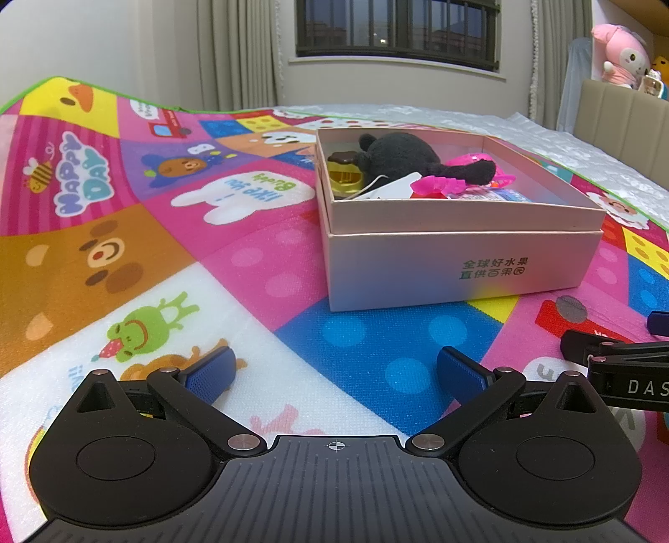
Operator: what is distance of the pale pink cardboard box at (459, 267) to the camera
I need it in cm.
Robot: Roughly 16.7 centimeters.
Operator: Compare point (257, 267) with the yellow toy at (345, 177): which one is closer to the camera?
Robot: Point (257, 267).
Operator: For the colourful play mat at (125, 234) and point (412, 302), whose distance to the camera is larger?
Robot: The colourful play mat at (125, 234).
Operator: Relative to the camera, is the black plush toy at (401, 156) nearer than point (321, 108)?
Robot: Yep.
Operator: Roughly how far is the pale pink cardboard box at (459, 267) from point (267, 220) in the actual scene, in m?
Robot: Roughly 0.173 meters.
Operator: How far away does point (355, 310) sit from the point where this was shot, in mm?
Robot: Roughly 181 millimeters.
